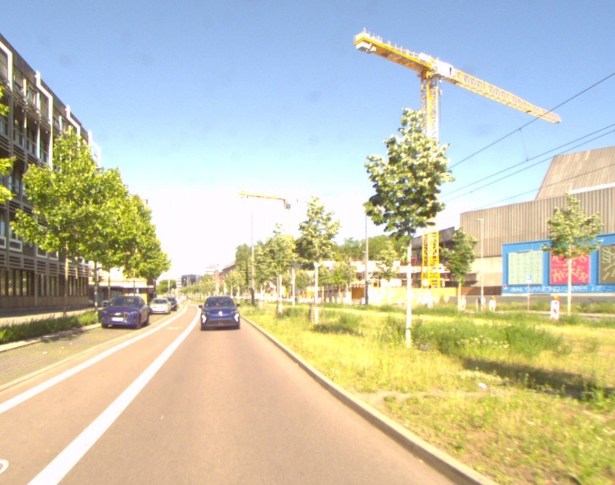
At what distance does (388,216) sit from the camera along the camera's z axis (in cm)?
1319

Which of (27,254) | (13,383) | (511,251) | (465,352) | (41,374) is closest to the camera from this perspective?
(13,383)

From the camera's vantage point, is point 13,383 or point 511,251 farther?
point 511,251

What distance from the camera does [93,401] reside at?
7.20 metres

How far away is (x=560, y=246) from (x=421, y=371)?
20222 millimetres

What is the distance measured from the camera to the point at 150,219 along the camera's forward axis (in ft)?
135

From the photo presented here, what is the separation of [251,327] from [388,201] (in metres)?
12.9

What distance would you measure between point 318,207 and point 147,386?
1548 centimetres

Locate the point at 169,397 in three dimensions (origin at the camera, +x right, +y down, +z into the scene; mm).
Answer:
(-2316, 2577, 7519)

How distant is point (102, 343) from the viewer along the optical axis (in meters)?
16.0

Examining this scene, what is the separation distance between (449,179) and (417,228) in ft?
4.35

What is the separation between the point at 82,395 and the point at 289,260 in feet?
81.5

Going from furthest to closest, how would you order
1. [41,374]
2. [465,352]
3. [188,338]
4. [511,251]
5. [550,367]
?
1. [511,251]
2. [188,338]
3. [465,352]
4. [550,367]
5. [41,374]

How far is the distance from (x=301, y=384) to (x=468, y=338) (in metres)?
4.65

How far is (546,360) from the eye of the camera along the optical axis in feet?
36.4

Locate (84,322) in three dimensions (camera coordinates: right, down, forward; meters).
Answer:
(-10.64, 3.70, 21.13)

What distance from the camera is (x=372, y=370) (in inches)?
354

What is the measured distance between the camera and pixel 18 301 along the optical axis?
112 feet

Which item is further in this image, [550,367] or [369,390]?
[550,367]

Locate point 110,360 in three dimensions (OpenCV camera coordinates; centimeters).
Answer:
(-526, 310, 1178)

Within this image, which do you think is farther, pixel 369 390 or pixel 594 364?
pixel 594 364

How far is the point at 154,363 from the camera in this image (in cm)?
1132

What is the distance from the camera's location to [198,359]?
1207 cm
